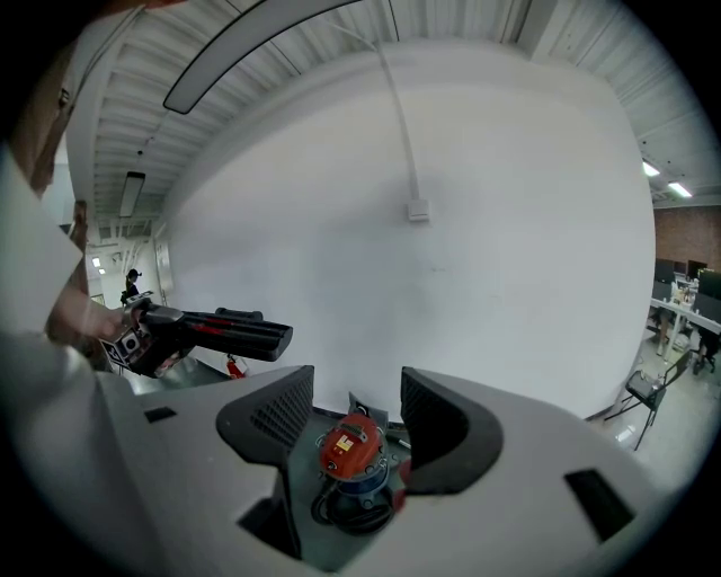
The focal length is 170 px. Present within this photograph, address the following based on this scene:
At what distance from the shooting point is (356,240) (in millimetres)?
760

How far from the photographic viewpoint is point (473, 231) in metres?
0.594

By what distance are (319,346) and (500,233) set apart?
106.6 centimetres

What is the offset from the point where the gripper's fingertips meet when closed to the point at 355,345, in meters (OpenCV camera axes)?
(-0.007, 0.273, 0.765)

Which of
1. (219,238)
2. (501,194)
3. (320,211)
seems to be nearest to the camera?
(501,194)

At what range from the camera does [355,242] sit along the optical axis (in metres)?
0.763

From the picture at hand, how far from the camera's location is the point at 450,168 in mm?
566

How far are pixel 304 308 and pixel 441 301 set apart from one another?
706mm

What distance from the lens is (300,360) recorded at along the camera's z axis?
103.4 centimetres

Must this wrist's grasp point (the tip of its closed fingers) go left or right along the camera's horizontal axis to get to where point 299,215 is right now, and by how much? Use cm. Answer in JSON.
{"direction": "left", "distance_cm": 30.0}

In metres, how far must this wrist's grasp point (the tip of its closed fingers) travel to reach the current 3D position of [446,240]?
0.684

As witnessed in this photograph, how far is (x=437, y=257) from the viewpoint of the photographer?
0.663m

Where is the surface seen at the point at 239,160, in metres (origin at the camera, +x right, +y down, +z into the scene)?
(-0.834, -0.868, 0.894)

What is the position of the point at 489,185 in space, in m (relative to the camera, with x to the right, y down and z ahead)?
(0.532, -0.399, 0.530)

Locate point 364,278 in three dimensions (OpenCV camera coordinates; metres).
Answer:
(0.029, -0.023, 0.784)

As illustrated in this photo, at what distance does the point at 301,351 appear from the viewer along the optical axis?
101.3 cm

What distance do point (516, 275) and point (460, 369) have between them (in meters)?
0.508

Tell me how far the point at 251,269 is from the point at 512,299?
4.731 ft

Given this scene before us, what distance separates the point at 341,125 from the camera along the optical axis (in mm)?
657

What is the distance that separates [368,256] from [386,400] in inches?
32.94

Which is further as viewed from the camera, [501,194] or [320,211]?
[320,211]

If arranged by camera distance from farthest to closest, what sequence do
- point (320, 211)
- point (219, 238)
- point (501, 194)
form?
point (219, 238)
point (320, 211)
point (501, 194)

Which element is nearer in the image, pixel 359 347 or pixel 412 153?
pixel 412 153

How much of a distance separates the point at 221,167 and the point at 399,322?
5.558 ft

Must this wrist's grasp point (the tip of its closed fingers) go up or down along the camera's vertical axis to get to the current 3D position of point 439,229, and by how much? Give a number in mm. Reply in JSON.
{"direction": "up", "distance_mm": 275}

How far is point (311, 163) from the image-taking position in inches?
29.44

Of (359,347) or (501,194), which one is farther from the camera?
(359,347)
